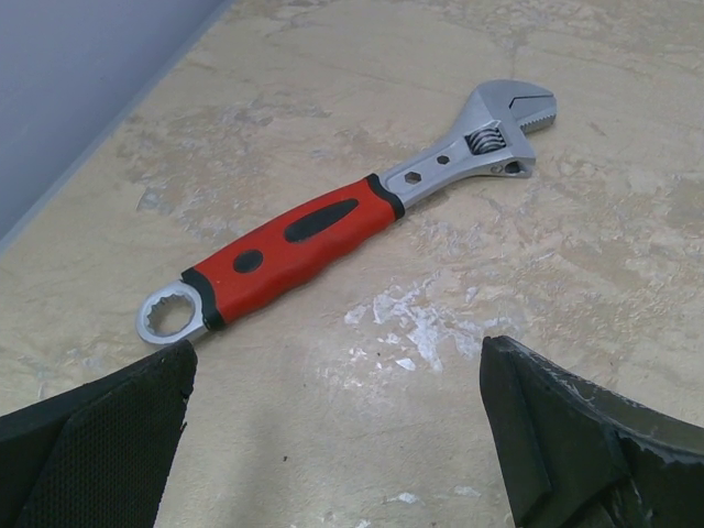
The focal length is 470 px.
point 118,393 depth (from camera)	10 cm
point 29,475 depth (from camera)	7 cm
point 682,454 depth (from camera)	6 cm
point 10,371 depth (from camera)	21 cm
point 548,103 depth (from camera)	27 cm
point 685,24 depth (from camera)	32 cm
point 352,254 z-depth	23 cm
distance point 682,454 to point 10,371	25 cm
